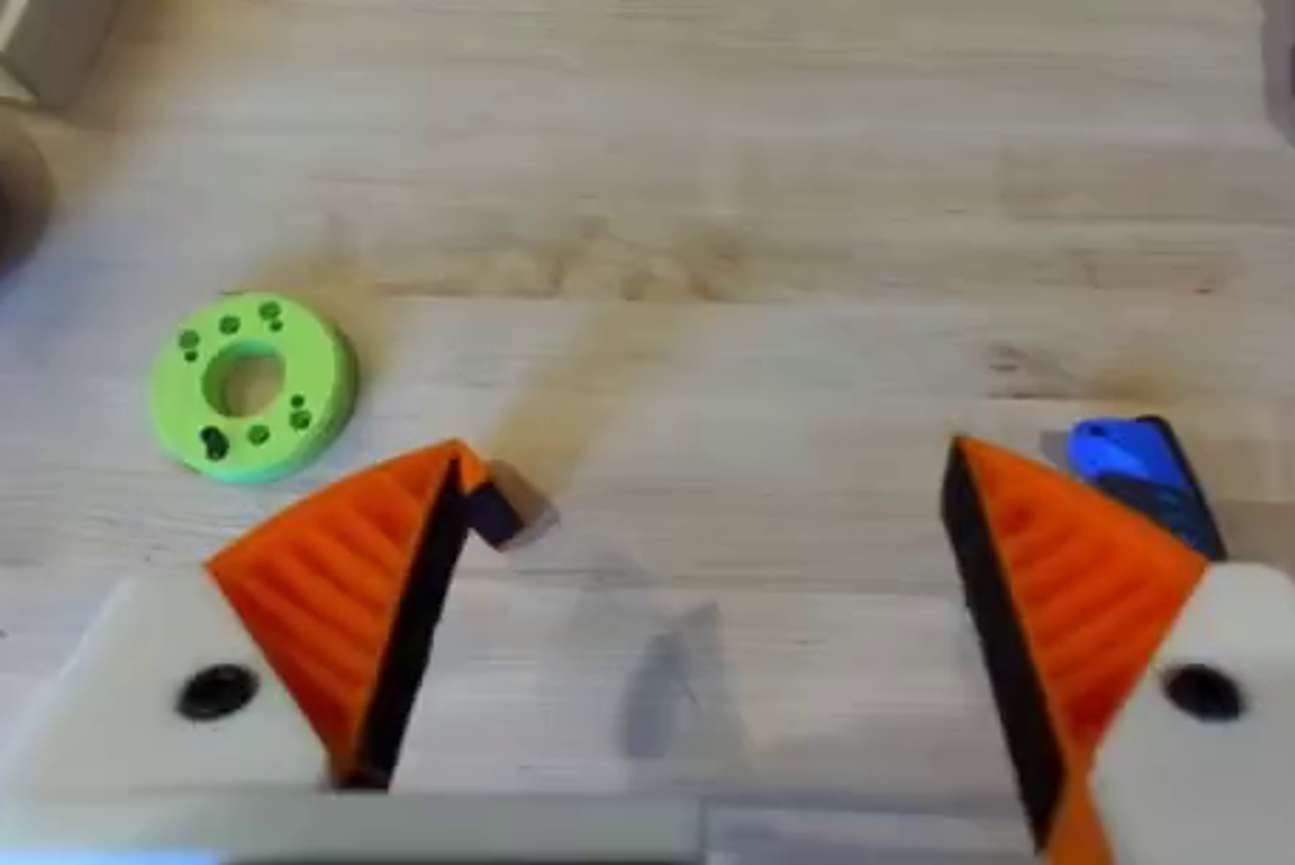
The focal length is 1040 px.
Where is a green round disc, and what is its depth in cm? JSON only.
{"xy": [239, 449], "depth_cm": 46.2}
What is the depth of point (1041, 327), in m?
0.49
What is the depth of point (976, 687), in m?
0.44
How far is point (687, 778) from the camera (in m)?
0.43
